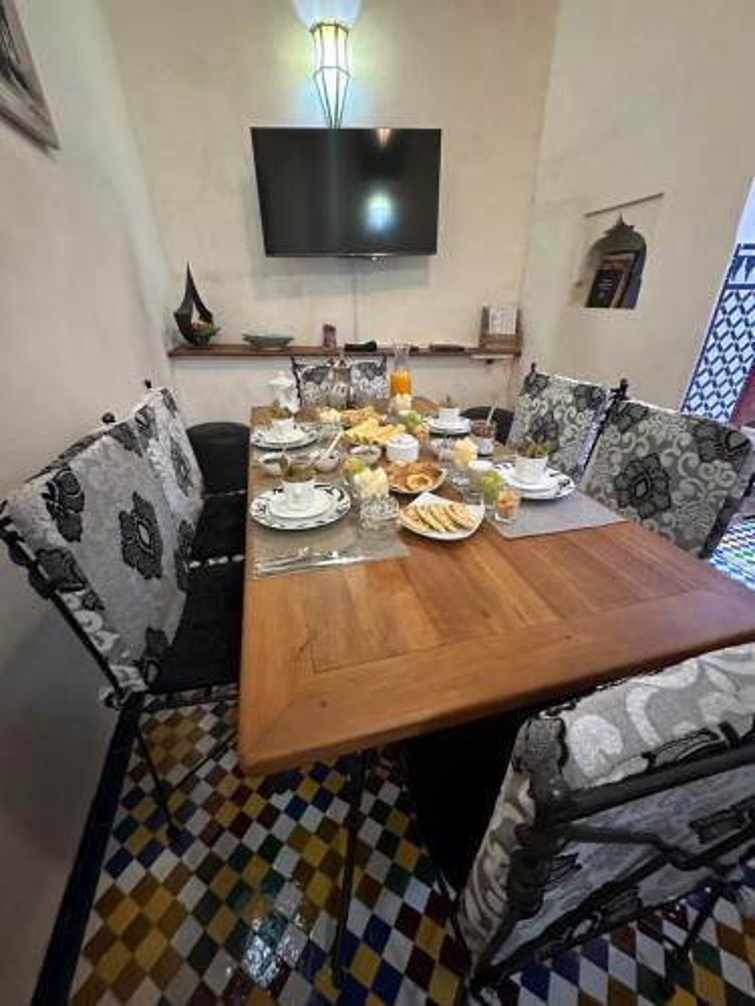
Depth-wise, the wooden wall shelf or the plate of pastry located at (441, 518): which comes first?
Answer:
plate of pastry
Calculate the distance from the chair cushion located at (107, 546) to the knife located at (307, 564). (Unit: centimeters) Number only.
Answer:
41.5
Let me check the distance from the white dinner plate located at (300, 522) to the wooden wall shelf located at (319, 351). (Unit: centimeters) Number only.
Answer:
216.5
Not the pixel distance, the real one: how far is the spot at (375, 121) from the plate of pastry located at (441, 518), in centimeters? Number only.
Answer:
271.9
